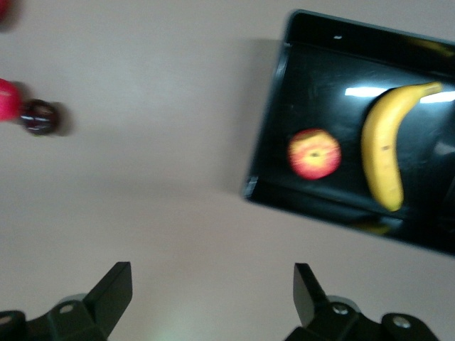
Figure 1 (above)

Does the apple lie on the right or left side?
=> Right
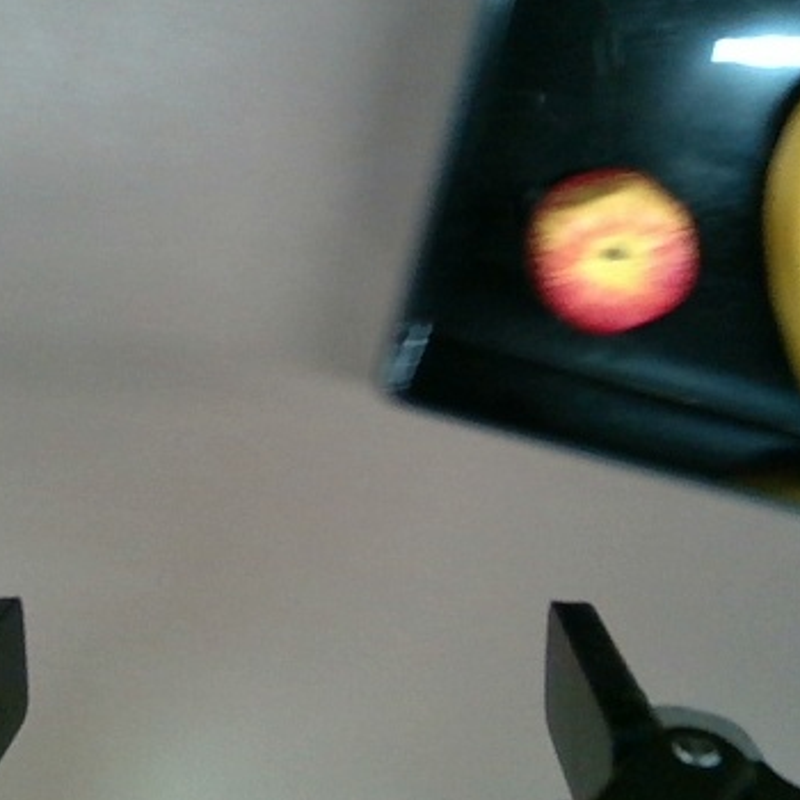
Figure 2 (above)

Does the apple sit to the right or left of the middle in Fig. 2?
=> Right
